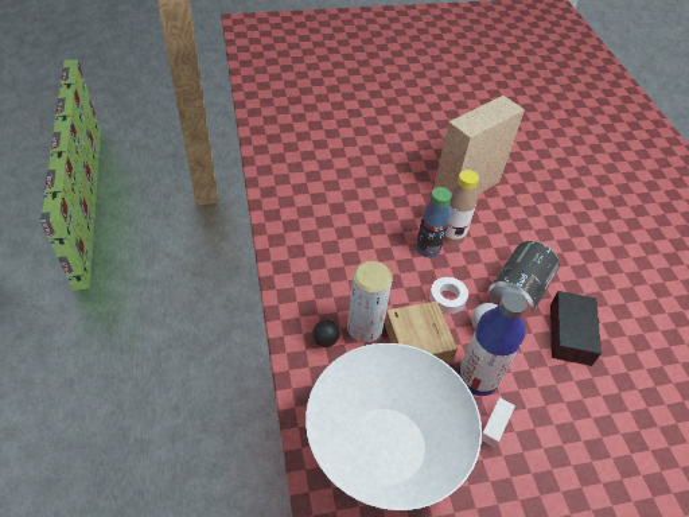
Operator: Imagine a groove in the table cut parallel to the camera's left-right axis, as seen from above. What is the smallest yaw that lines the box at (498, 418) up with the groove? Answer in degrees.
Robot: Roughly 59 degrees
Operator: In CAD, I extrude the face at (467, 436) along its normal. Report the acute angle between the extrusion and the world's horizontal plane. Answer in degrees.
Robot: Roughly 30 degrees
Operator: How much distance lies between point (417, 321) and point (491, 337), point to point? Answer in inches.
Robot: Roughly 6.0 in
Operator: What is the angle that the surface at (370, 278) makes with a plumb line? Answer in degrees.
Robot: Roughly 90 degrees
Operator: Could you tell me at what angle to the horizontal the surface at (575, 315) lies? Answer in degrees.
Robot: Roughly 0 degrees
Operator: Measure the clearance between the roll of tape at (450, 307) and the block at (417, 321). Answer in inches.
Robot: Roughly 0.5 in
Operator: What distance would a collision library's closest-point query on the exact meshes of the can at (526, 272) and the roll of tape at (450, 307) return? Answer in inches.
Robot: Roughly 1.2 in
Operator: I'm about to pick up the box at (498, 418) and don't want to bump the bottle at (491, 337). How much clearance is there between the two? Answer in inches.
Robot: Roughly 0.6 in
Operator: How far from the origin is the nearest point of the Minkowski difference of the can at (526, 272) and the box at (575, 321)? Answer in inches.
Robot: Roughly 0.6 in
